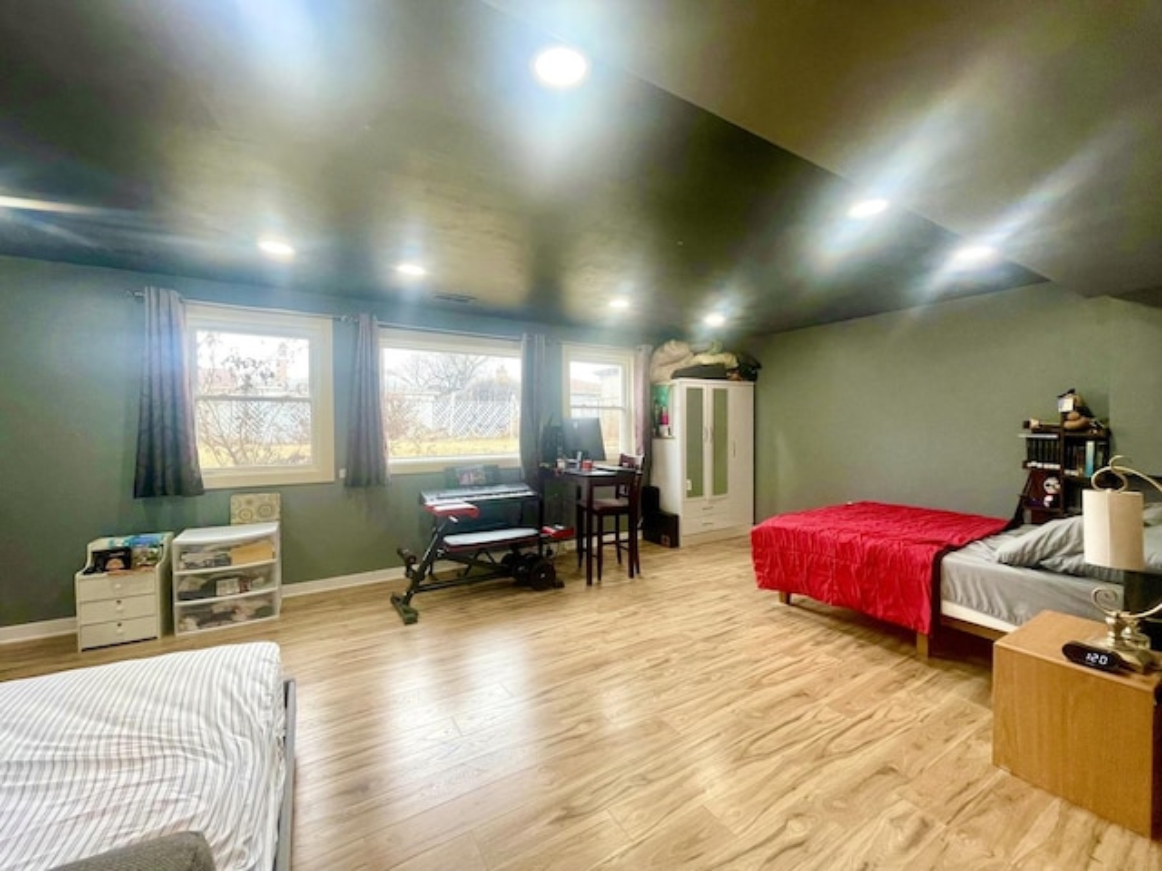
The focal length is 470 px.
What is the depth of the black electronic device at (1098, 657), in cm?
167.9
